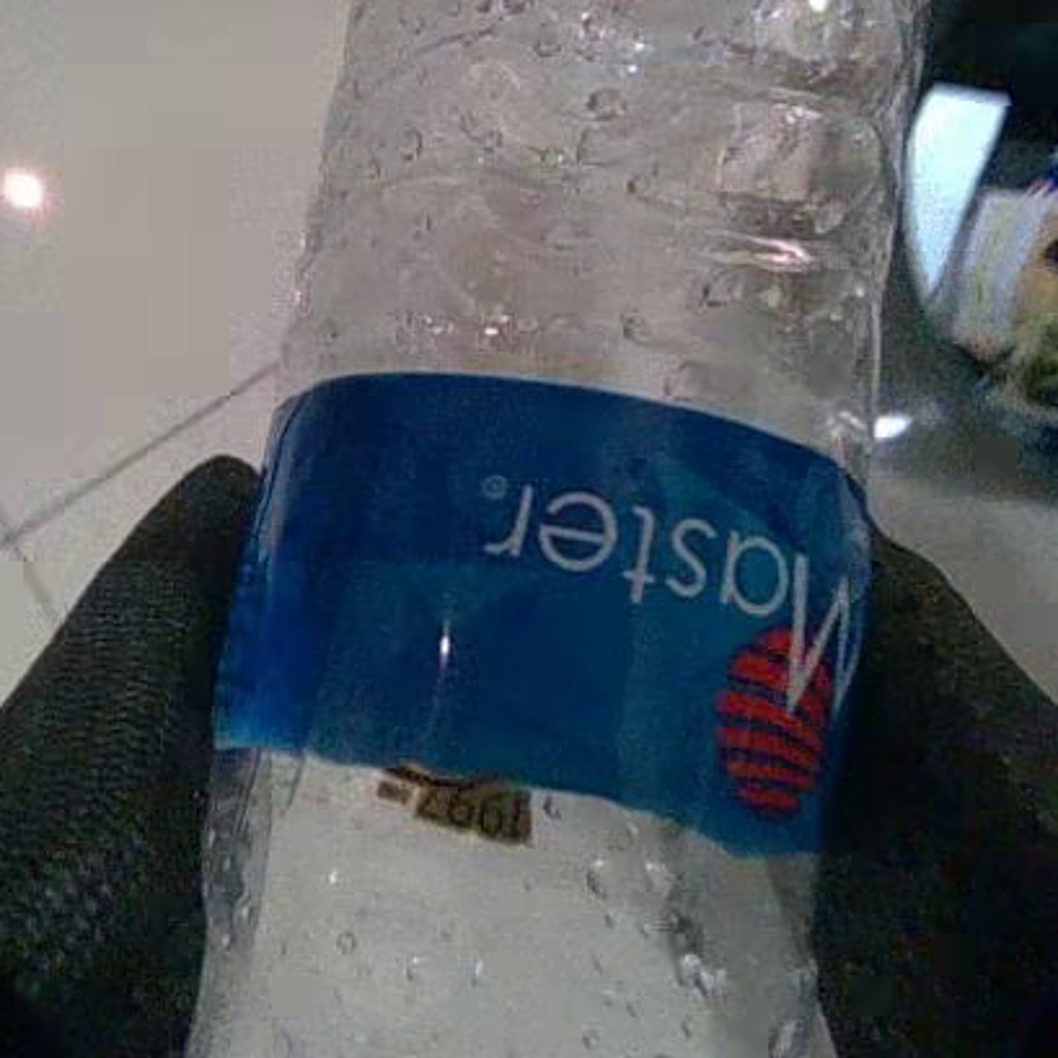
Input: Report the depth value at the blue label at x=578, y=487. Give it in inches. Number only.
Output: 2.7
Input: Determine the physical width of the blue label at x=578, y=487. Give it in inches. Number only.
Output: 1.0
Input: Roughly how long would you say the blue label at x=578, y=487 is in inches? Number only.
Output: 1.7
